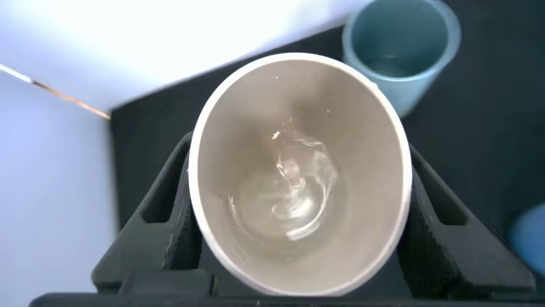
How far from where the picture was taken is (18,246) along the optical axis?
225mm

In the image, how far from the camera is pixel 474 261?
2.61 inches

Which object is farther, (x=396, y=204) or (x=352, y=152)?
(x=352, y=152)

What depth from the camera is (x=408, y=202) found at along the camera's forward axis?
0.083m

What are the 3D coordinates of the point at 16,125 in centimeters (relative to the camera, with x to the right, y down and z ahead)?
(-23.5, -2.5, 25.5)

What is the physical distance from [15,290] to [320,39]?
1.229 feet

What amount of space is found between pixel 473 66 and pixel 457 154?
9.2cm

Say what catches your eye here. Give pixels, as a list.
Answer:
- cup (297, 170)

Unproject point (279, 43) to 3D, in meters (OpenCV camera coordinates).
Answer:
(0.016, -0.135, 0.341)

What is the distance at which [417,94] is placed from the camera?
224mm

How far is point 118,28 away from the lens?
266mm

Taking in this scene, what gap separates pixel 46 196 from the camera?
259 millimetres

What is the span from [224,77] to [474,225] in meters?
0.312

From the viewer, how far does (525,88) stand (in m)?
0.253

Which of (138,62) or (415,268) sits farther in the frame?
(138,62)

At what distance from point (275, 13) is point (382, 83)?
0.164 m

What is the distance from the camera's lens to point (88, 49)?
0.276m

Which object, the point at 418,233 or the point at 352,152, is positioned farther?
the point at 352,152
